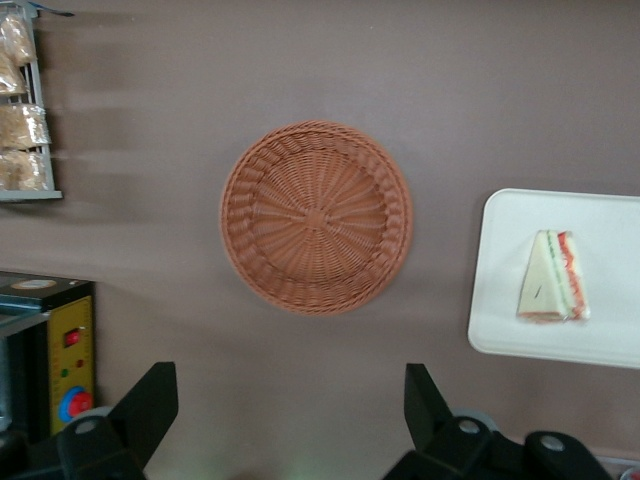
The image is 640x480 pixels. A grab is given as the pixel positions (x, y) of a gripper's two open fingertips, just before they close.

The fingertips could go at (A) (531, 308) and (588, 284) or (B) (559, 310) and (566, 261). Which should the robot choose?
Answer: A

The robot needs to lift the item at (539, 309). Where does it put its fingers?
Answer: [[536, 280], [589, 276]]

